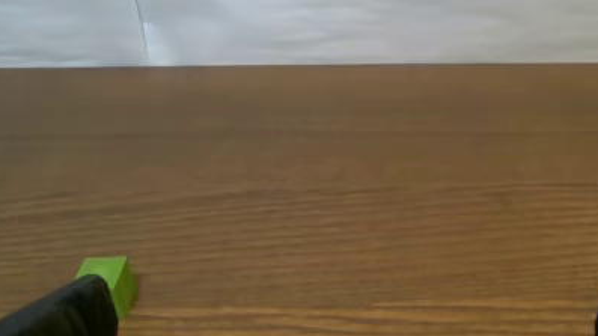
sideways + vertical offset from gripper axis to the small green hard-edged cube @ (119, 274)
Shift 14 centimetres left and 13 centimetres down.

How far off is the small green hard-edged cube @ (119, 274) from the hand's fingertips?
The gap is 25 centimetres.

